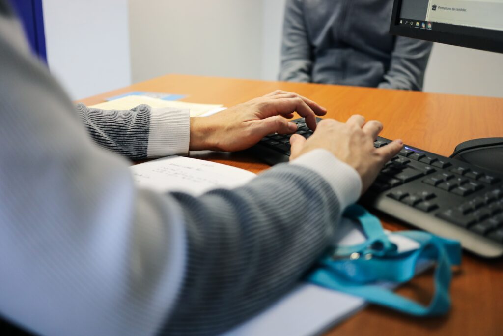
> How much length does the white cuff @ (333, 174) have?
7.4 centimeters
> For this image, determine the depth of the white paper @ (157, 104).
133.9 centimeters
